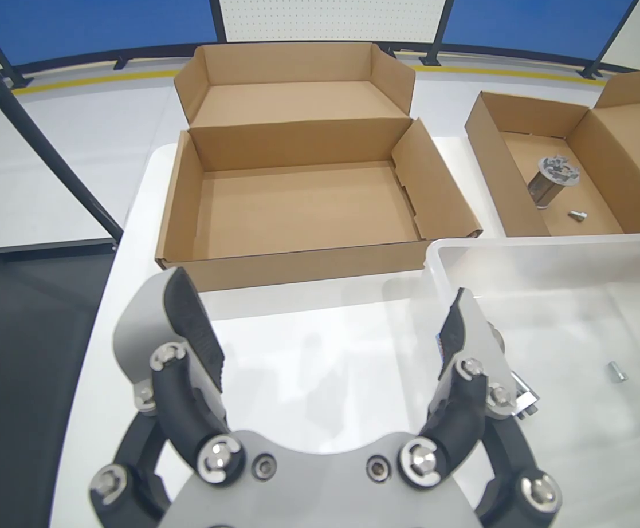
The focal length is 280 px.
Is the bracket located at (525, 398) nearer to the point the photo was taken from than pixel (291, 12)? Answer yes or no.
yes
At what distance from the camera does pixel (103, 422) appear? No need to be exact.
23 cm
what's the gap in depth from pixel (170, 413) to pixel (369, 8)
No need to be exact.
146 cm
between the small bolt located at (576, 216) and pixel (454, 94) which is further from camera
pixel (454, 94)
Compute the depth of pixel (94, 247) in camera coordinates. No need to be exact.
50 cm
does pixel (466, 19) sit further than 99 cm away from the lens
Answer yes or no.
yes
